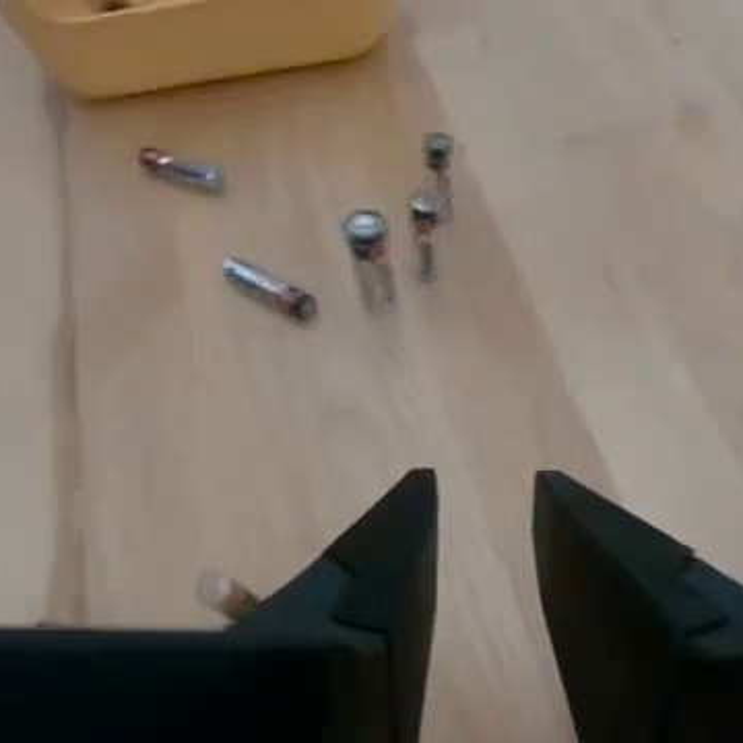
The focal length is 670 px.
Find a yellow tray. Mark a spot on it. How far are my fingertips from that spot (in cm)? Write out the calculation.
Where the fingertips would meet: at (492, 489), depth ≈ 10.9 cm
Yellow tray: at (153, 44), depth ≈ 31.7 cm
Forward = object depth - fingertip depth = 31.7 - 10.9 = 20.8 cm
Right of the fingertips ≈ -14.2 cm
Down from the fingertips ≈ -17.7 cm
Total distance = √(forward² + right² + down²) = √(20.8² + (-14.2)² + (-17.7)²) = 30.8 cm
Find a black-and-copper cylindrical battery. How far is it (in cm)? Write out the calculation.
Position in the image: (248, 277)
Opposite edges: (223, 265), (315, 313)
Size in pixels = √((315 - 223)² + (313 - 265)²) = 104 px
True size ≈ 4.5 cm
Distance from the camera = focal length · true size / size in pixels = 670 · 4.5 / 104 = 29.0 cm
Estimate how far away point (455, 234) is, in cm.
29.5
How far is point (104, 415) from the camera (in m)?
0.259
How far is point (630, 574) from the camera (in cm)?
6.9
